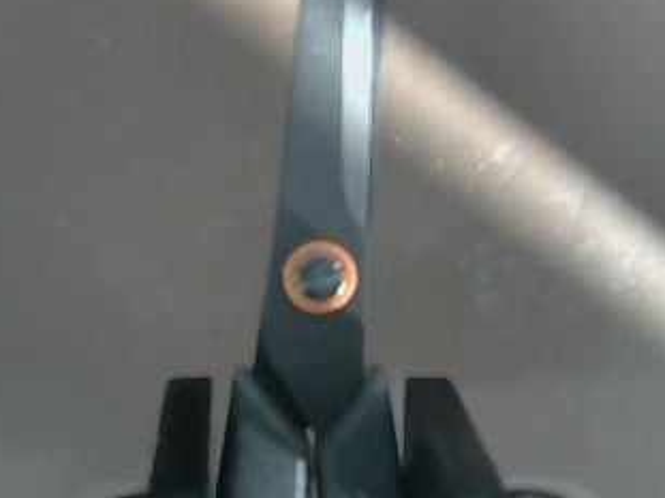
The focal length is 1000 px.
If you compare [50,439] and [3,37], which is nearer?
[3,37]

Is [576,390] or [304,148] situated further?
[576,390]

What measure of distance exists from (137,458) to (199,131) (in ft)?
0.218

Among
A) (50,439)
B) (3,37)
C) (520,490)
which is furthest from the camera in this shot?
(50,439)

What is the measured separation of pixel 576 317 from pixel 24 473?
111 millimetres

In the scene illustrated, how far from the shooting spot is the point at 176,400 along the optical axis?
0.478 ft

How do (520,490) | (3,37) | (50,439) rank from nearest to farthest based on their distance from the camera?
(520,490) < (3,37) < (50,439)

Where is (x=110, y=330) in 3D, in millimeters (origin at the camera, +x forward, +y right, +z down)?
(189, -42, 16)

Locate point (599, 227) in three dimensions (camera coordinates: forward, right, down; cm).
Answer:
(18.2, 4.7, -0.4)

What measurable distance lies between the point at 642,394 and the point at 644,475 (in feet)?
0.053

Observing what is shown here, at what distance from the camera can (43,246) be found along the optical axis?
0.185 m

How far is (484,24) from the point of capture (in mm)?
173

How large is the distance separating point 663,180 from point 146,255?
9.3 centimetres

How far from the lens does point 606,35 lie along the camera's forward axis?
17.3cm

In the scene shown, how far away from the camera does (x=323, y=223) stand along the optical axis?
13.8 centimetres

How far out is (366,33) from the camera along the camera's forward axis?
13.5 centimetres

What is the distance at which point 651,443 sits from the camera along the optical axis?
0.633ft

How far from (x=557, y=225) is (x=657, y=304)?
23 millimetres

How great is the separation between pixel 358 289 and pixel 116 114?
0.065 meters

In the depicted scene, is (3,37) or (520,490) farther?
(3,37)

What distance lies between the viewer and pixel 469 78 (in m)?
0.175

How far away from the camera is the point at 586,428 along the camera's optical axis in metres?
0.192

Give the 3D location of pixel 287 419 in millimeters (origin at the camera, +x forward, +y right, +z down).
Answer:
(140, -6, 24)
